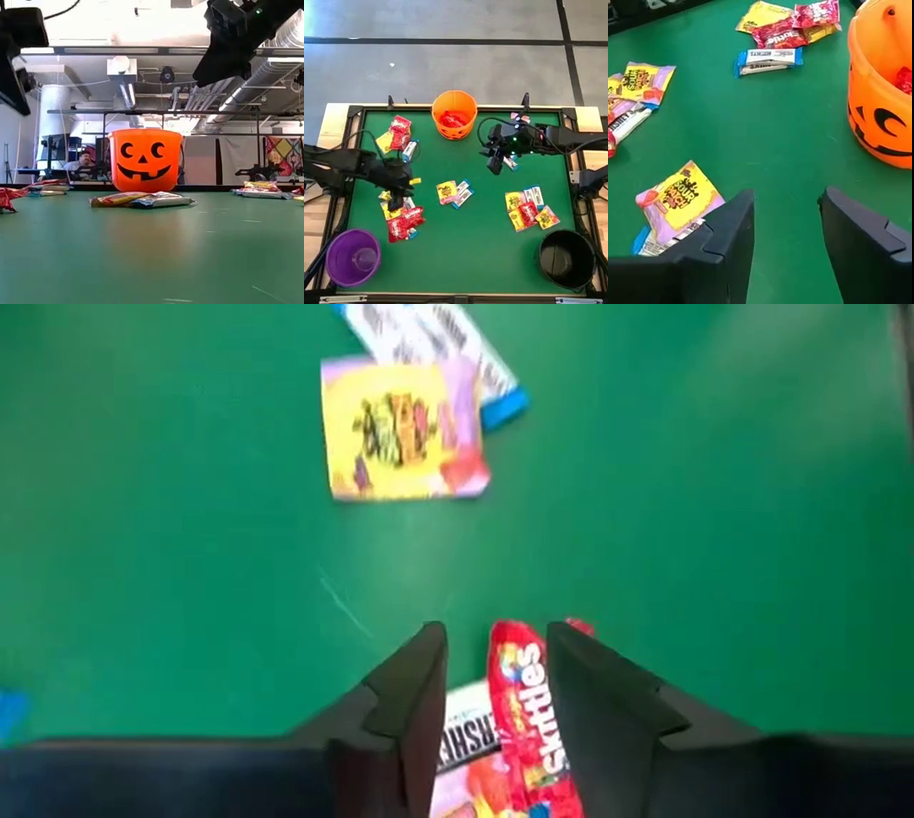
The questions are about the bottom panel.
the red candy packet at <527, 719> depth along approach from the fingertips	7.7 cm
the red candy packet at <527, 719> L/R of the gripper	right
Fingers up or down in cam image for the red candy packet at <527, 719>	down
